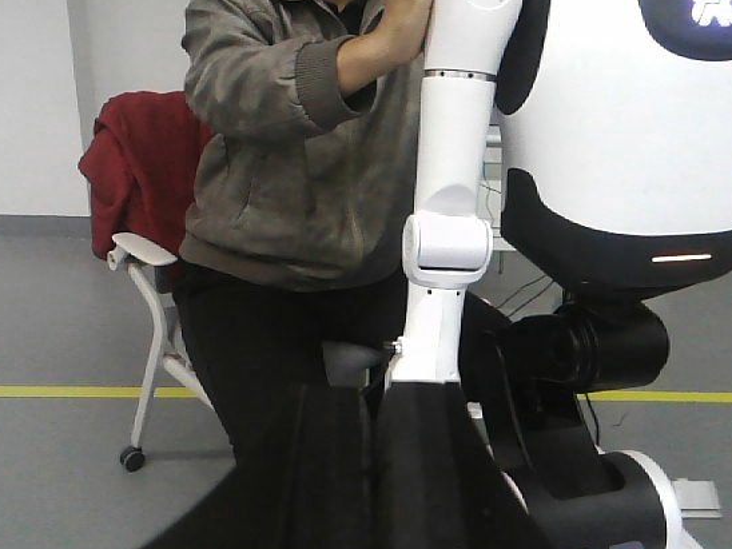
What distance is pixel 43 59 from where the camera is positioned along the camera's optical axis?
333.1cm

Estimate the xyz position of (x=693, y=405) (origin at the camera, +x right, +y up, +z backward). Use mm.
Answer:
(1021, -408, -2063)

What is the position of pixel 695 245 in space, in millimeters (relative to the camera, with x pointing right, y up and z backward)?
(353, 32, -704)

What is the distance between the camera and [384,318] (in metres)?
1.32

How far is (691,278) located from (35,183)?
356.4 cm

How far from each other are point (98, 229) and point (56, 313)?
1.46m

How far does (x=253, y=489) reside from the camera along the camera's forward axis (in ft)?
0.30

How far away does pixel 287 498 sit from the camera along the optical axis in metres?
0.09

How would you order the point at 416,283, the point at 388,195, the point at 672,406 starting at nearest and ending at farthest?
the point at 416,283, the point at 388,195, the point at 672,406

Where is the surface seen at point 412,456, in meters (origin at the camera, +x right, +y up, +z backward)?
(0.007, -0.027, -0.099)

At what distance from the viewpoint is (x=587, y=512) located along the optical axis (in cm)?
66.7

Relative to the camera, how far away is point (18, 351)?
2.34m

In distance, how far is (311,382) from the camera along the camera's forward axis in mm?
1134

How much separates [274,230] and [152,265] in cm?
27.0

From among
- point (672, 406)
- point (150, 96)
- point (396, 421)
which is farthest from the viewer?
point (672, 406)

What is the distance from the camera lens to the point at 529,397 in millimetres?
811

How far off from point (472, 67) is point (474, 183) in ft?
0.44

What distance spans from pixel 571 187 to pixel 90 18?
3426mm

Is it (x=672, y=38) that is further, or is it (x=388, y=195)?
(x=388, y=195)

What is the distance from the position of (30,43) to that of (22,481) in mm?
2469

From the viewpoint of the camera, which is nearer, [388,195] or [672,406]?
[388,195]

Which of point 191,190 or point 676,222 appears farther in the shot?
point 191,190

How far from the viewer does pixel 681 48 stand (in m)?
0.65
